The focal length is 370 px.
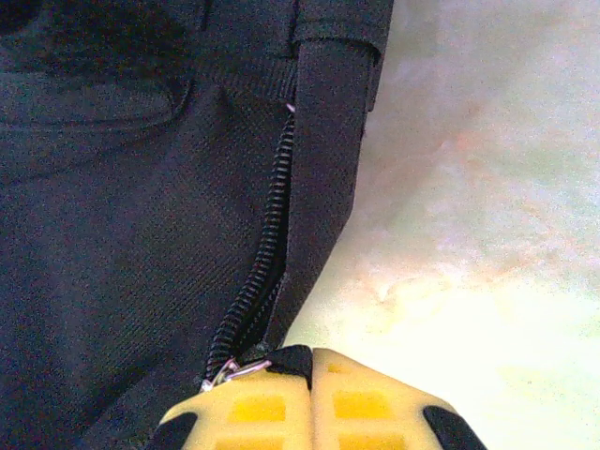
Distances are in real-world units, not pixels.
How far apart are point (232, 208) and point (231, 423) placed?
3.94 inches

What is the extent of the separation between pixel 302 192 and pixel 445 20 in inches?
3.64

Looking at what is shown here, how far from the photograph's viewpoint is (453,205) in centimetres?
13.9

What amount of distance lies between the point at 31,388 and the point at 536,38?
271 millimetres

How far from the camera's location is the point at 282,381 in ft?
0.245

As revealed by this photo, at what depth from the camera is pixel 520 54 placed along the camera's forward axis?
0.131 meters

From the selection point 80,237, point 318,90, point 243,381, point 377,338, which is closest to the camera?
point 243,381

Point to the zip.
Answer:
[262,272]

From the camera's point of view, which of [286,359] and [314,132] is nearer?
[286,359]

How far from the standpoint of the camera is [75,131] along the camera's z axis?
17.8cm

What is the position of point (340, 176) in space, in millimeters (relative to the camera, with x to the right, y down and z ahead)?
(12, -16, 119)

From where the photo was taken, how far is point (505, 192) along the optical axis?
0.434 ft

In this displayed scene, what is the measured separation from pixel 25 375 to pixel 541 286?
0.781 ft

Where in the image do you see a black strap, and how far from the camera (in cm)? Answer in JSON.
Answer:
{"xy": [328, 141], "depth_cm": 11.8}

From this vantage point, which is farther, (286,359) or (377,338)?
(377,338)

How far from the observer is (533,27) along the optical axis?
0.425 feet

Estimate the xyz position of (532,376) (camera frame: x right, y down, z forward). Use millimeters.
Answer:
(82, 54, 128)

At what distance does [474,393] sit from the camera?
135 millimetres

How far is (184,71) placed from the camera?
0.543 feet
